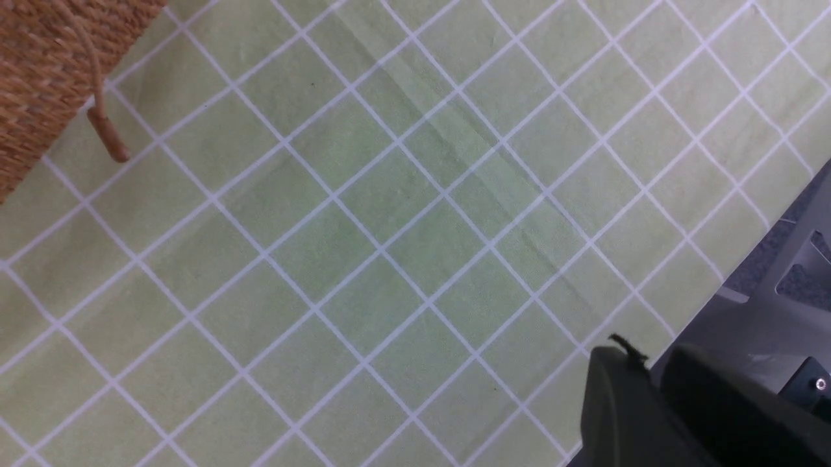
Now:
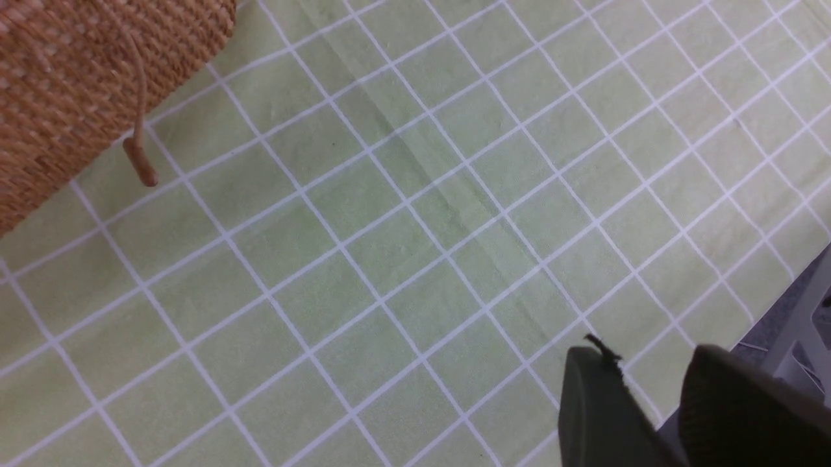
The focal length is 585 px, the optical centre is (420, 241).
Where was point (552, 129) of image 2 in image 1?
[550, 39]
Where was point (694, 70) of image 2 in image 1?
out of view
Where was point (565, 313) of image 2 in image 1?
[573, 241]
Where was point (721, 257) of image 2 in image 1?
[737, 163]
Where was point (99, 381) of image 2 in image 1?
[109, 358]
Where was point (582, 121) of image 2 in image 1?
[584, 26]
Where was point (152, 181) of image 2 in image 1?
[123, 157]
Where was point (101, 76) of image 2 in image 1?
[45, 48]
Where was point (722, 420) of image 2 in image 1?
on the gripper
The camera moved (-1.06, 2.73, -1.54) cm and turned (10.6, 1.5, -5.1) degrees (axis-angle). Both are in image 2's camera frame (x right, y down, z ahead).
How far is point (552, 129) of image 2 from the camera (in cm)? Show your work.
Same point in image 1: (550, 39)
Lens distortion: small
Without the rotation = (550, 39) rotated by (-10.6, -1.5, 5.1) degrees = (541, 166)
Shift in y = 166 − 129 = 37 px
Pixels from centre = 166 − 241 = -75 px
Depth = (focal length × move down − pixels from centre × move ahead) / shift = (585 × 2.73 − (-75) × (-1.54)) / 37 = (1597.05 − 115.5) / 37 = 1481.55 / 37 = 40.0 cm
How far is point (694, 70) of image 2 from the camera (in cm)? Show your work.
Same point in image 1: out of view, so can't triangulate
Depth by eye ≈ 44.7 cm
